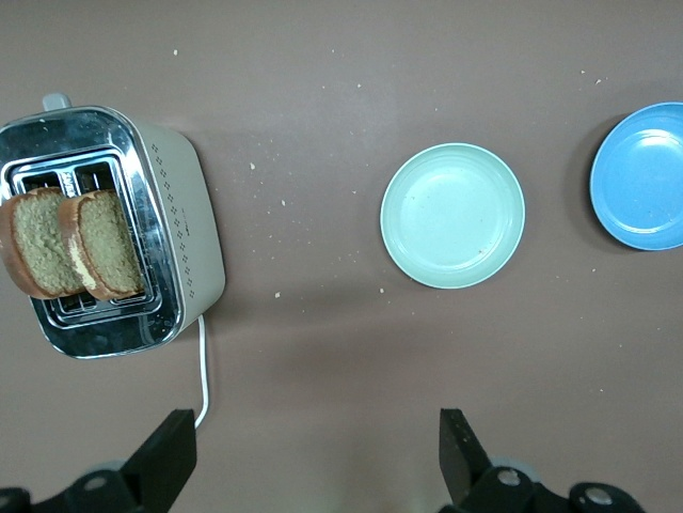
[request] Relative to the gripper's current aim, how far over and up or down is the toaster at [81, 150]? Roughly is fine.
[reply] 0.24 metres left, then 0.15 metres up
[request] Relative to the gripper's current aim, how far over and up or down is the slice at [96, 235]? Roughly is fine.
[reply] 0.22 metres left, then 0.07 metres up
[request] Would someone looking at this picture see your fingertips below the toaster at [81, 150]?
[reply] yes
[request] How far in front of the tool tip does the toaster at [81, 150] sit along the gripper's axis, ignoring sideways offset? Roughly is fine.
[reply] 0.24 metres
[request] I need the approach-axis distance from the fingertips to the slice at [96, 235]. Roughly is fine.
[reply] 0.22 metres
